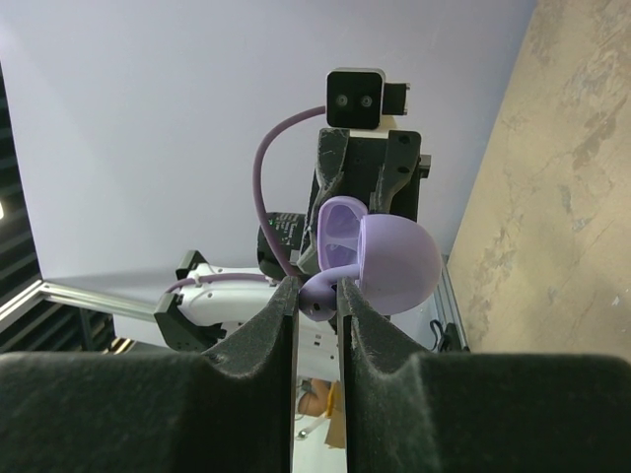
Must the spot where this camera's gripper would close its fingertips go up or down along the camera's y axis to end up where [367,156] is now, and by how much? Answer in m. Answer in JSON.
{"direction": "up", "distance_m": 0.075}

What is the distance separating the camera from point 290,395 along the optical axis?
0.312 ft

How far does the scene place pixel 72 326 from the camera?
9.524 ft

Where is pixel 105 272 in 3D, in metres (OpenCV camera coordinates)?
(-0.526, 0.075, 0.934)

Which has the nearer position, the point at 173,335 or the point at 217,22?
the point at 173,335

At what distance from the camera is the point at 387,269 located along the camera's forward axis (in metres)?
0.142

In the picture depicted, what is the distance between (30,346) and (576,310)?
3.183 m

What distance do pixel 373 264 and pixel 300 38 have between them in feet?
1.983

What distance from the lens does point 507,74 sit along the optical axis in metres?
0.611

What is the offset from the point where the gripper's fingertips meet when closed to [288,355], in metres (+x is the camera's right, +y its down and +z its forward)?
(-0.007, 0.012, -0.056)

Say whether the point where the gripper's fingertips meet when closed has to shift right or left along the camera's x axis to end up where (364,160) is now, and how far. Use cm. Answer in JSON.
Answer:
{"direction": "right", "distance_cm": 3.0}

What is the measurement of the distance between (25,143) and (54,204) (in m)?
0.138

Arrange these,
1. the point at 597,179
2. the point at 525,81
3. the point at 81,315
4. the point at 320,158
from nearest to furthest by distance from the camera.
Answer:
1. the point at 320,158
2. the point at 597,179
3. the point at 525,81
4. the point at 81,315

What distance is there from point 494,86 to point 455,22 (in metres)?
0.118

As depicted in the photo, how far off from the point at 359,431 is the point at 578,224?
35.9 centimetres

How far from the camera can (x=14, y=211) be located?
2.441 metres

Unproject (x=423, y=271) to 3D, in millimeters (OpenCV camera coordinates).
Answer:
(38, 11, 144)

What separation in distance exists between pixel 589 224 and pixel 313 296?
0.986 ft

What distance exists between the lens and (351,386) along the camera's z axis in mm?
81

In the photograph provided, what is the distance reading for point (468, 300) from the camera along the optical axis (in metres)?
0.590

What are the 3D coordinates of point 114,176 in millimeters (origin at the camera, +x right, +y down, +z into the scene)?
(-433, -136, 803)

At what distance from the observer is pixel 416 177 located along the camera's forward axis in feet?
0.823

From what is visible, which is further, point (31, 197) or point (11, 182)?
point (11, 182)

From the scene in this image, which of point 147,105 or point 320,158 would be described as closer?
point 320,158

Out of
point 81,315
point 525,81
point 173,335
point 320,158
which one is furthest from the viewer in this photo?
point 81,315

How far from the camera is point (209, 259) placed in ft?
2.857

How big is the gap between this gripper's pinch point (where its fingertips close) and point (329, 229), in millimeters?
25
